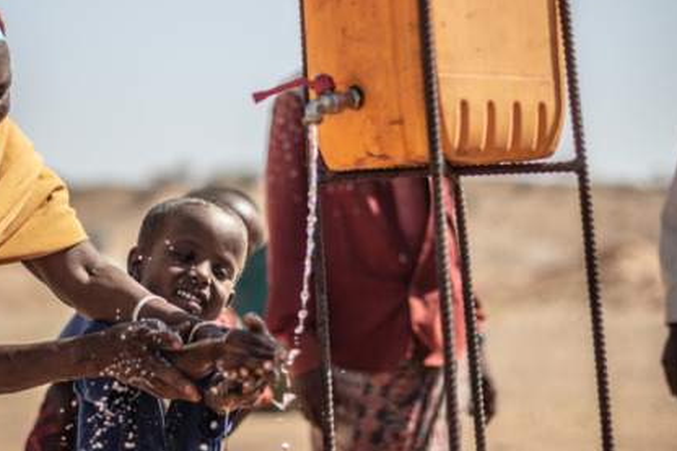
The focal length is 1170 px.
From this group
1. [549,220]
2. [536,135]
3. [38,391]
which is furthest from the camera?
[549,220]

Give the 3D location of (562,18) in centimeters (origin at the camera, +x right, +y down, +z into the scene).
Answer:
(56, -51, 291)

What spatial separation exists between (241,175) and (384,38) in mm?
35737

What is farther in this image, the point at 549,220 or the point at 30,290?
the point at 549,220

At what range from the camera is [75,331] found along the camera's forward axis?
3.47 metres

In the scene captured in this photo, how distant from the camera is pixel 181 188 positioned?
34518 millimetres

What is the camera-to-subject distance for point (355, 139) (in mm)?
2780

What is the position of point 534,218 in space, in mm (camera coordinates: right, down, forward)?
(5060, -181, 30544)

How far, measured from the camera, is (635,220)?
1117 inches

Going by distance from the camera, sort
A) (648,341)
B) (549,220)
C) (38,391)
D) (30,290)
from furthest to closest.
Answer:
(549,220)
(30,290)
(648,341)
(38,391)

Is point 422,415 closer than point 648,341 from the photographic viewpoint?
Yes

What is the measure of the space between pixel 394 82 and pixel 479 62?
23 centimetres

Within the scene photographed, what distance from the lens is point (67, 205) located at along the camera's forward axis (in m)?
3.16

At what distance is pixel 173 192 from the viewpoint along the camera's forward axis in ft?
107

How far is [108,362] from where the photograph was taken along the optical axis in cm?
271

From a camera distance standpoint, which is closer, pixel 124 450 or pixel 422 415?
pixel 124 450

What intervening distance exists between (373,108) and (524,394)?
29.6 ft

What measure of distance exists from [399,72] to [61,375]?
1.06m

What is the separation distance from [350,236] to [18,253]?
1485mm

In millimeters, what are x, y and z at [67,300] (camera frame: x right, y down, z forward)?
(-703, 195, 3002)

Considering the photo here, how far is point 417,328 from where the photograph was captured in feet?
13.3

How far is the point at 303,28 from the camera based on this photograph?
9.55 feet

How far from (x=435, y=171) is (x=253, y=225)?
2.86 m
